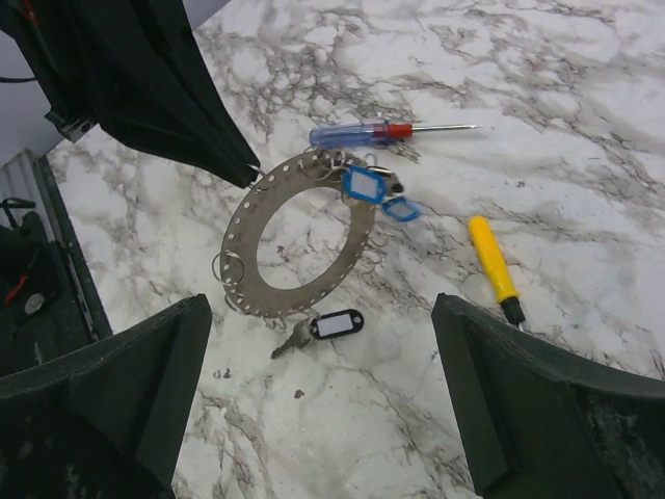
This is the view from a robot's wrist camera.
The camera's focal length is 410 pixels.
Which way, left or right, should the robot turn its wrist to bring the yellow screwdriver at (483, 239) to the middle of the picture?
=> Right.
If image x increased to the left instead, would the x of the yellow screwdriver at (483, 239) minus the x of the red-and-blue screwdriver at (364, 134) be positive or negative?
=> Negative.
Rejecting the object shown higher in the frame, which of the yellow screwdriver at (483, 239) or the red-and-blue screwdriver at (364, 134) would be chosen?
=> The yellow screwdriver.
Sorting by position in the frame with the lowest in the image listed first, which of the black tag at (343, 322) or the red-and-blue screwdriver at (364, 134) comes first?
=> The black tag.
